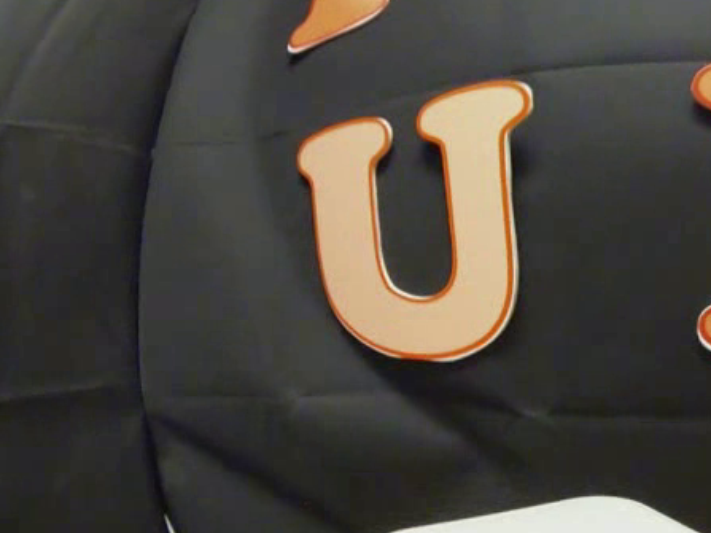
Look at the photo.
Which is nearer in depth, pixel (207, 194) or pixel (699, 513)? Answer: Pixel (699, 513) sits closer.
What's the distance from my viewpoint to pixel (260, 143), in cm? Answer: Pixel (260, 143) sits about 71.4 centimetres away.
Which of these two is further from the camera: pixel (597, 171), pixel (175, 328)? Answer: Pixel (175, 328) is the more distant one.
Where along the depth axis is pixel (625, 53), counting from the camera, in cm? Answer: Close to 42.1 centimetres.
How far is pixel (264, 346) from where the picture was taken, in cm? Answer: Approximately 67.9 centimetres.
